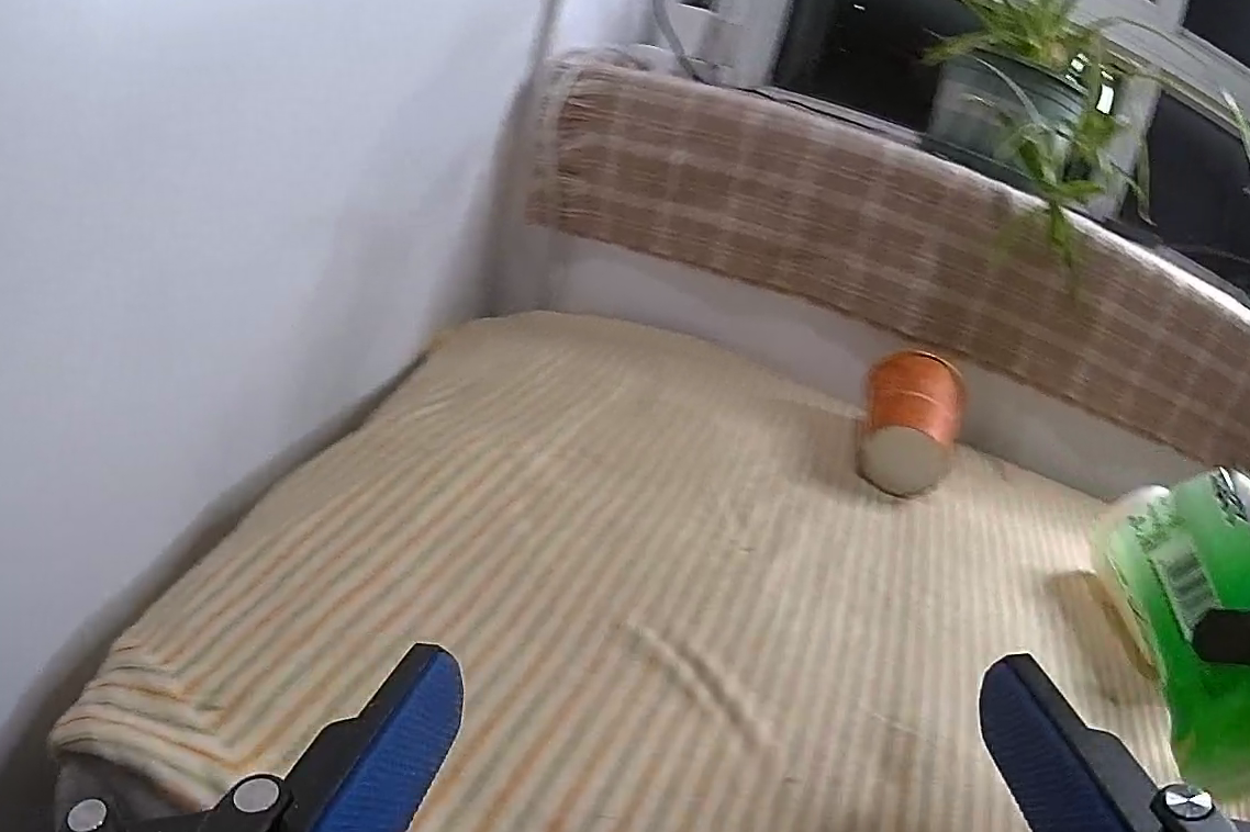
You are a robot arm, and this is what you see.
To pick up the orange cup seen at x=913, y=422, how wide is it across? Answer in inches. Approximately 2.4 in
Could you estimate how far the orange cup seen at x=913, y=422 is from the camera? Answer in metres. Approximately 0.393 m
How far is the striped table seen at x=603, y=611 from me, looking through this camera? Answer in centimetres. Approximately 26.9 cm
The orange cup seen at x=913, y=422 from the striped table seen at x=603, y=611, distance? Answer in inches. Approximately 8.8 in
